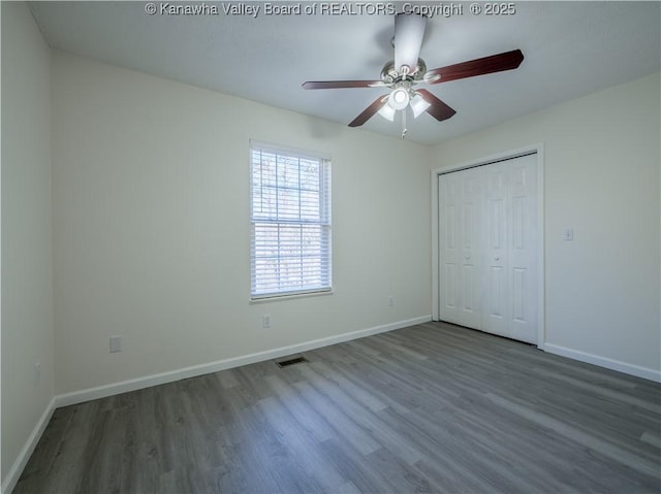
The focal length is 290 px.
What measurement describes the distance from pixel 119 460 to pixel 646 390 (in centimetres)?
367

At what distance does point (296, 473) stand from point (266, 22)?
8.56 feet

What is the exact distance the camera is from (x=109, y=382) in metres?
2.22

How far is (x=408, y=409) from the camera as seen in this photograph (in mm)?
2027

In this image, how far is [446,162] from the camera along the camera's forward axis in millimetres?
4062

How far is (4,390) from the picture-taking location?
1.35 m

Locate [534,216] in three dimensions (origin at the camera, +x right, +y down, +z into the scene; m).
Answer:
(2.26, -0.34, 3.21)

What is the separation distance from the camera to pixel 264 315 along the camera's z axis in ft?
9.53

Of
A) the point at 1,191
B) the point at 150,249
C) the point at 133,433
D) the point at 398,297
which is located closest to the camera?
the point at 1,191

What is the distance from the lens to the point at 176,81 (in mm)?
2484

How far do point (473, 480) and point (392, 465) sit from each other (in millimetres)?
387

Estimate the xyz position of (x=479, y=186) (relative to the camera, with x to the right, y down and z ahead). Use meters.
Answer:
(1.92, -0.78, 3.72)

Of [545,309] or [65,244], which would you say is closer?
[65,244]

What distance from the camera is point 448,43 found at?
2014 mm

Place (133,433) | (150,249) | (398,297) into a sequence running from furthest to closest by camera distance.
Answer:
(398,297) > (150,249) > (133,433)

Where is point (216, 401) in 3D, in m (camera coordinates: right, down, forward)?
(-0.85, 1.15, 2.15)

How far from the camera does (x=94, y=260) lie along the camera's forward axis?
7.16 feet

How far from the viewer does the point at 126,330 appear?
2.29m

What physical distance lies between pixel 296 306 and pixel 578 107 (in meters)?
3.44

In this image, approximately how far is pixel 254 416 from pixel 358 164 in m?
2.82

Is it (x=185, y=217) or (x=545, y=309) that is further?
(x=545, y=309)

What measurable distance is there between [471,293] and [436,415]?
2.28m

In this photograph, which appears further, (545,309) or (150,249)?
(545,309)
